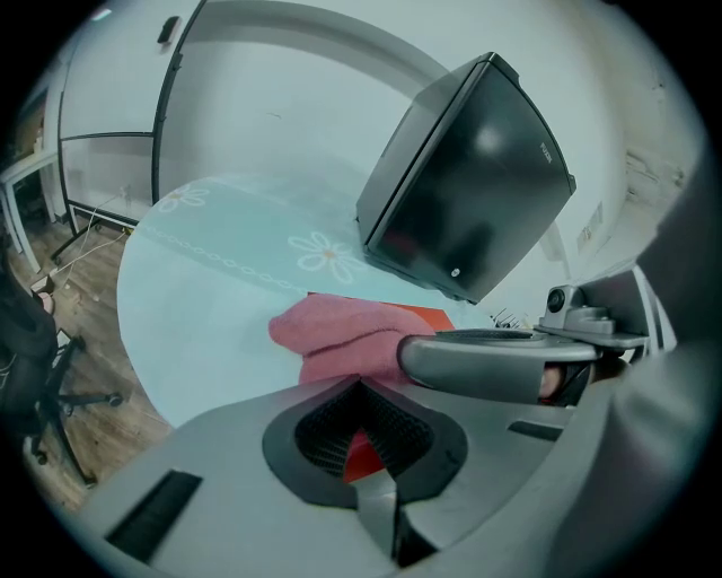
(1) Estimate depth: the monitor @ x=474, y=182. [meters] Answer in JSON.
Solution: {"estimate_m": 0.238}
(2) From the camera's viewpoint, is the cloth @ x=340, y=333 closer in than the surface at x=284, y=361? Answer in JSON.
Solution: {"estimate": true}
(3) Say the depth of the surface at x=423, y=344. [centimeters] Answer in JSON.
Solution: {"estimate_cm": 8.4}
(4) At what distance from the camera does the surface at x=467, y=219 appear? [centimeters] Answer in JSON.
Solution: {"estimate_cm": 28.5}
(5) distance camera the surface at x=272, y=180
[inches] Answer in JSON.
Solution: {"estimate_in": 19.2}
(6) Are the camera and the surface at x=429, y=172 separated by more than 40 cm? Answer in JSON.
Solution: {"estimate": false}
